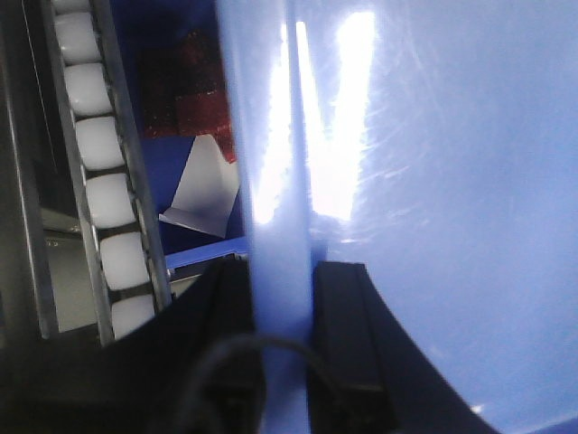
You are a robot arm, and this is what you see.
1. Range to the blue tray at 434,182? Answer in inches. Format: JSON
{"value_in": 5.5}
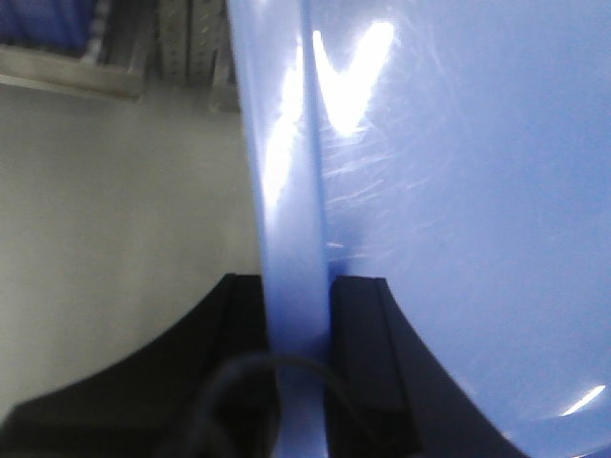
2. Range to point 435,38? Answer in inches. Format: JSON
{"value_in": 5.3}
